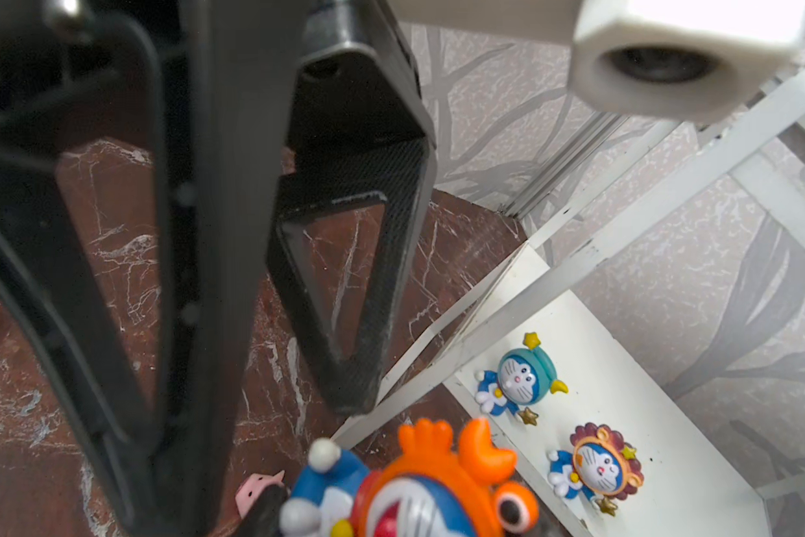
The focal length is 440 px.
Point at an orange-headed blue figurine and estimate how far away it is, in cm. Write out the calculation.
Location: (412, 523)
Edges: (281, 525), (525, 531)
Size in the image = sqrt((525 - 281)**2 + (531 - 525)**2) = 244 px
True size ~ 4.5 cm
Distance from the camera = focal length * true size / size in the image = 440 * 4.5 / 244 = 8.1 cm
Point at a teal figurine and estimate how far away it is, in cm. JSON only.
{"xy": [511, 388], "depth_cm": 24.0}
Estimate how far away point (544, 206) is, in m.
0.846
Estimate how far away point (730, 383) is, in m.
0.554
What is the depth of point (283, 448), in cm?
34.8
